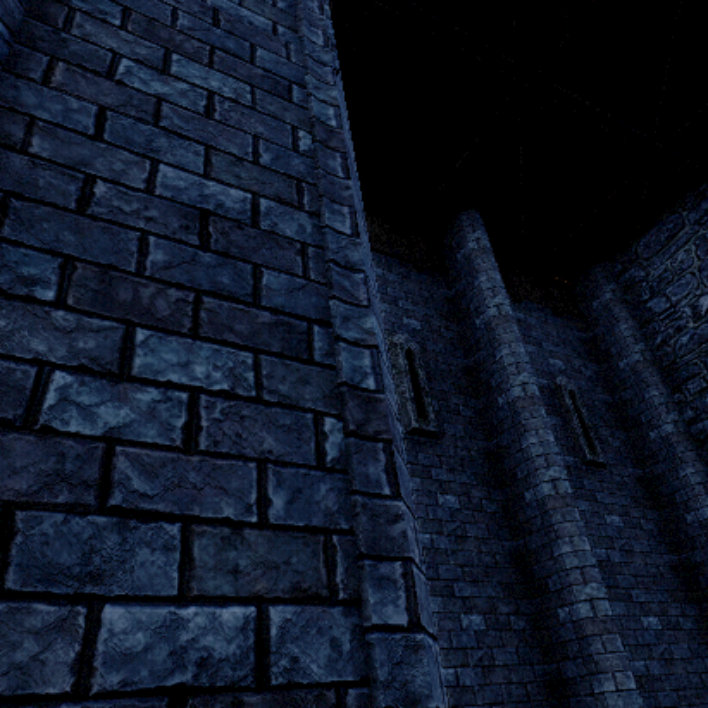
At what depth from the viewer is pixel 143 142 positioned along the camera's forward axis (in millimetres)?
2023

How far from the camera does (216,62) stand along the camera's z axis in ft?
8.43

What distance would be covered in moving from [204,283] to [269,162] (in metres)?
0.79

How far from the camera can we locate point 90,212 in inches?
67.4

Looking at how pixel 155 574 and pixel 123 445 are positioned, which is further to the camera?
pixel 123 445

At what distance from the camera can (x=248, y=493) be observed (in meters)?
1.41

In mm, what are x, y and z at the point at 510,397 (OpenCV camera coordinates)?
(2249, 660, 8017)

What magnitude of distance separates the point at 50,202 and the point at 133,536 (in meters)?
1.05

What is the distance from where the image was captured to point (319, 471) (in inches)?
61.3

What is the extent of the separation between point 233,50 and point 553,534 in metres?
6.26

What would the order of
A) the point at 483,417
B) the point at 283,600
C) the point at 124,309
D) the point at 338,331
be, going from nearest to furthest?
1. the point at 283,600
2. the point at 124,309
3. the point at 338,331
4. the point at 483,417

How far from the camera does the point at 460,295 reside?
964cm

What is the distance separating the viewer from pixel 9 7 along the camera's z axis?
2.01 meters

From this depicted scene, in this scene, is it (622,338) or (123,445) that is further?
(622,338)

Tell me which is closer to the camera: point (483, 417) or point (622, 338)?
point (483, 417)

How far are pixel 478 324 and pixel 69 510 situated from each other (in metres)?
8.33

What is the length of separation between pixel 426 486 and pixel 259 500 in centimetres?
590

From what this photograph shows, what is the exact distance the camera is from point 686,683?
7.20m

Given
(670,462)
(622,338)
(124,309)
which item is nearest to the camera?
(124,309)

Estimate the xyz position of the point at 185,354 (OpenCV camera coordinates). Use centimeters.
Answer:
(-49, 1, 157)

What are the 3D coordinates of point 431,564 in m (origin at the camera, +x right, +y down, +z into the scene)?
(0.92, 2.52, 6.37)

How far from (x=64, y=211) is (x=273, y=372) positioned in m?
0.78

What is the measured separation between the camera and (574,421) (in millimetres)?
9291
